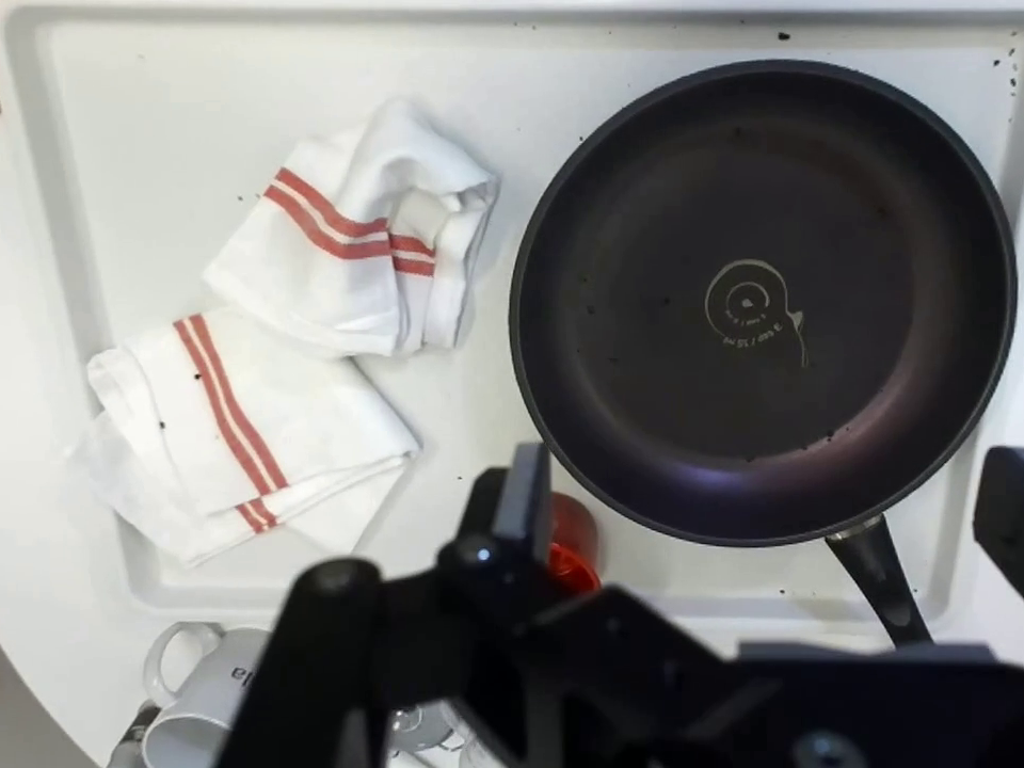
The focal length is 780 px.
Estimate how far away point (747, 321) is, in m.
0.536
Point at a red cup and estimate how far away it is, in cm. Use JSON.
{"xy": [573, 556], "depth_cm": 51.6}
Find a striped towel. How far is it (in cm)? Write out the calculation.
Position in the image: (245, 438)
Endpoints: (100, 353), (365, 527)
Apparent size = √((365 - 100)² + (527 - 353)²) = 317 px
Actual size ≈ 21.7 cm
Depth = focal length · actual size / apparent size = 780 · 21.7 / 317 = 53.4 cm
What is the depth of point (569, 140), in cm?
50.3
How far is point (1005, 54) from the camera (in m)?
0.472
